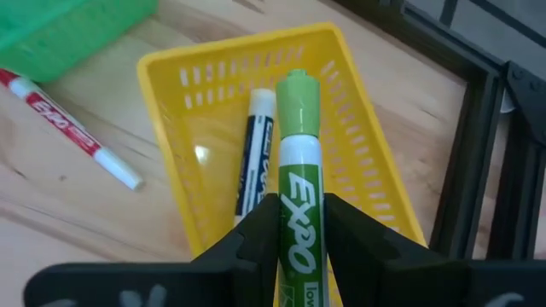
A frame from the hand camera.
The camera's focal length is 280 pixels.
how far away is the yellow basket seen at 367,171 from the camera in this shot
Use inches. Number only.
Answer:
6.7
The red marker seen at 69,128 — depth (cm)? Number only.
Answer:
16.0
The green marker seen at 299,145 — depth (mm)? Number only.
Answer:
100
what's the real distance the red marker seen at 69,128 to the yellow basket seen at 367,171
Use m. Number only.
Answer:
0.180
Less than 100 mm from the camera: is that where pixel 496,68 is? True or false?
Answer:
false
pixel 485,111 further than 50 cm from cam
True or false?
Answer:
false
